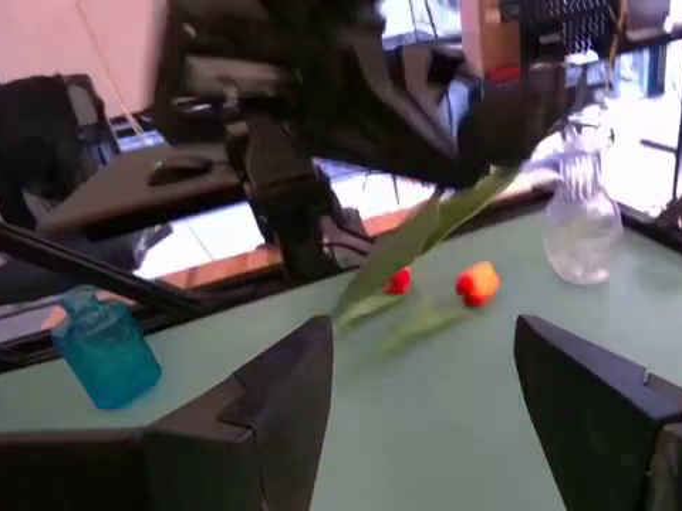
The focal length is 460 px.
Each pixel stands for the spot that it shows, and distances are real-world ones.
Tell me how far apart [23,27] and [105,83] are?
1.388ft

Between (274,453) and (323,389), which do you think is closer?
(274,453)

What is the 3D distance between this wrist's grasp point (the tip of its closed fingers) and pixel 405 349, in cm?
30.9

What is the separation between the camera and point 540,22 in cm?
186.3

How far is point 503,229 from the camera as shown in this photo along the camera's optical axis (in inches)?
22.26

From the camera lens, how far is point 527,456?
28.3 cm

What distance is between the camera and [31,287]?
1630mm

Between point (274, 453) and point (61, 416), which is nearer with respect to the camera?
point (274, 453)

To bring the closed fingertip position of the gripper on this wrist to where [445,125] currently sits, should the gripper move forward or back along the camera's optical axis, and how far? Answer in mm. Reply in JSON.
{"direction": "forward", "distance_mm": 88}

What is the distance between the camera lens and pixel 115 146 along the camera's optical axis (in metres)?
2.119

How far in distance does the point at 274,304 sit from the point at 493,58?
6.168ft

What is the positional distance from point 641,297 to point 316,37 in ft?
1.213

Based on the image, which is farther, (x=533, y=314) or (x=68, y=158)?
(x=68, y=158)

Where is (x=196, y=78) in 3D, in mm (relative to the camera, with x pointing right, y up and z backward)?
(-48, 60, -163)

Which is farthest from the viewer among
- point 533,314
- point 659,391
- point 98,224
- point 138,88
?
point 138,88

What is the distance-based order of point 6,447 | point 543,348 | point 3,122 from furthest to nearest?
point 3,122 > point 543,348 > point 6,447

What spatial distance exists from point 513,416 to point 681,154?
318.0 centimetres

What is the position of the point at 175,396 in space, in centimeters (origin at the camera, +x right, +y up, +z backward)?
(-14.6, -12.7, -43.0)

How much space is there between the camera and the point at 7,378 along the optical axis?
0.517 metres

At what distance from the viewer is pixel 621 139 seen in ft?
10.140

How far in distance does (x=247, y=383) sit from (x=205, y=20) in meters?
0.135

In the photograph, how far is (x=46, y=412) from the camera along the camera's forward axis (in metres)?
0.459

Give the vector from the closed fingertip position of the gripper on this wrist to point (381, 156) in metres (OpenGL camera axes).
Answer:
(-0.005, 0.060, -0.086)

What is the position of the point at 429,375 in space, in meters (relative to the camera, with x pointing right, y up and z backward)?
(0.073, -0.098, -0.371)

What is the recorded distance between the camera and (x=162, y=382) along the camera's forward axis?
45.5 centimetres

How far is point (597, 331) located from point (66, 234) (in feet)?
2.762

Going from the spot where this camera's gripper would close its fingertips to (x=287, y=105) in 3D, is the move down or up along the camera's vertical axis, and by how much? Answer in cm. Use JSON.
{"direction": "up", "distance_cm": 8.1}
